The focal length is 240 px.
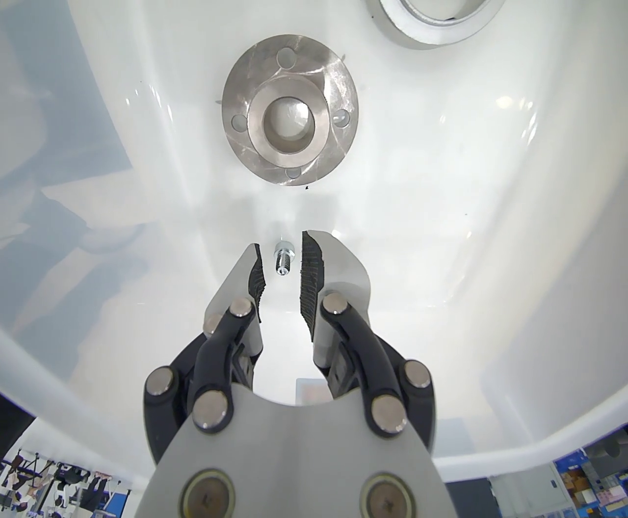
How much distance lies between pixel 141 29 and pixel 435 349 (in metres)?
0.291

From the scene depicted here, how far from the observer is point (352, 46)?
86 mm

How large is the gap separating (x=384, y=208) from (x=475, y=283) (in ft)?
0.333

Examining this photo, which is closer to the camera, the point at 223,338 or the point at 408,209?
the point at 223,338

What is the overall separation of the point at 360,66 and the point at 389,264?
0.109 meters

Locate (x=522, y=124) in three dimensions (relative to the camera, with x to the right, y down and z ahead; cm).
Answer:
(10.6, -6.1, 10.1)

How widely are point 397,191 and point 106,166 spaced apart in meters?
0.147

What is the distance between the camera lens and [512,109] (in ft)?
0.319

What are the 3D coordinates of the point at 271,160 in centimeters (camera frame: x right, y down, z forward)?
(-1.1, -3.5, 9.0)

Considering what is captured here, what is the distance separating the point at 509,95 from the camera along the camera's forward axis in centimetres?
9.4

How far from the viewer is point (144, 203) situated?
12.6 cm

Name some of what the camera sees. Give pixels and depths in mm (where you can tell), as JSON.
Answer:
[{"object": "round metal flange", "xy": [328, 156], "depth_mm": 103}, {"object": "small silver bolt", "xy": [284, 260], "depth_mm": 135}, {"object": "pale ring", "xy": [431, 36]}, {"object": "white tray", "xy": [490, 244], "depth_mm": 143}]

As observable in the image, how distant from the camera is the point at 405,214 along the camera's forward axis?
131 millimetres

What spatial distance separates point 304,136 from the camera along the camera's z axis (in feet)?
0.289

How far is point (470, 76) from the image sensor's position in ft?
0.298

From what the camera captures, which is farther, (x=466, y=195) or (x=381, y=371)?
(x=466, y=195)

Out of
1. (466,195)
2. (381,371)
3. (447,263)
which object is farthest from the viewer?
(447,263)

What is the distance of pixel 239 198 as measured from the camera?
4.93 inches
